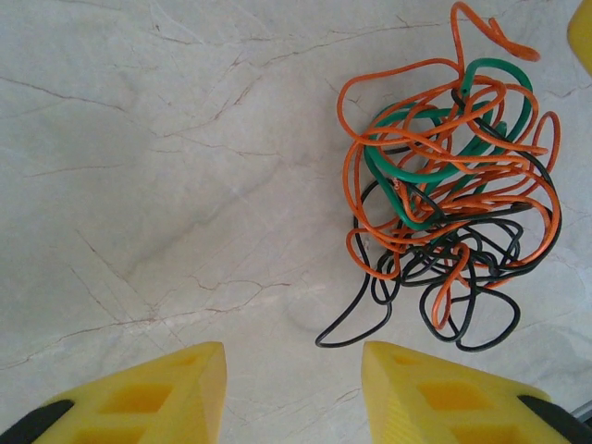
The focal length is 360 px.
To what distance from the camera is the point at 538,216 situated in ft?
0.702

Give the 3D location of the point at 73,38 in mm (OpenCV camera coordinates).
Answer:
(-59, -50, 97)

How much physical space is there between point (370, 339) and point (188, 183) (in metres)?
0.109

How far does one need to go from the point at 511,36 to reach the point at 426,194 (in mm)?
105

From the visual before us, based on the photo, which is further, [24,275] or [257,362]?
[257,362]

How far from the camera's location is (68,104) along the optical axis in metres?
0.099

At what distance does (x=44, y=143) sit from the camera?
0.099 meters

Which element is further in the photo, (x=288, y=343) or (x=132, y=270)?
(x=288, y=343)

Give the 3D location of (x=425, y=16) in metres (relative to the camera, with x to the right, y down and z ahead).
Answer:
(0.056, -0.086, 0.149)

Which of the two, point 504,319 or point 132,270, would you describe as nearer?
point 132,270

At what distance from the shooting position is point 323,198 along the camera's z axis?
14.2 cm

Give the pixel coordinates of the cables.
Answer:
(445, 185)

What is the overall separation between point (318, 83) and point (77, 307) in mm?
110

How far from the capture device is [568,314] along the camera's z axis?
0.830ft

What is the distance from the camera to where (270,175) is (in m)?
0.131

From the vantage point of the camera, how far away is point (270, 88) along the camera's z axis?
0.410 ft

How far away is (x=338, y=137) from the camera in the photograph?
5.54 inches
